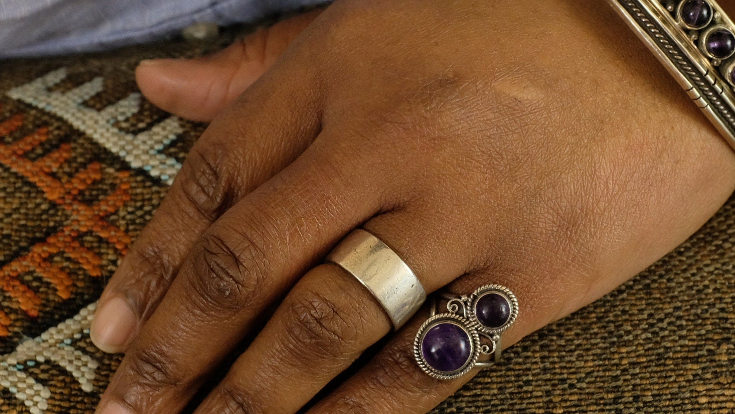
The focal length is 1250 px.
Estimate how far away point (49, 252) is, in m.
0.25
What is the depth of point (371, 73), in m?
0.24
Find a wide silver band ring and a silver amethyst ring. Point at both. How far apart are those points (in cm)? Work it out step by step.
Wide silver band ring: at (380, 274), depth ≈ 22.3 cm
Silver amethyst ring: at (465, 331), depth ≈ 22.4 cm
Gap in the image plane ≈ 1.8 cm
Depth gap = 22.4 - 22.3 = 0.1 cm
Total distance = √(gap in the image plane² + depth gap²) = √(1.8² + 0.1²) = 1.8 cm
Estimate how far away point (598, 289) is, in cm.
24.3
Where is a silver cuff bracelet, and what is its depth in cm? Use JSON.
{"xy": [676, 20], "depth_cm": 23.6}
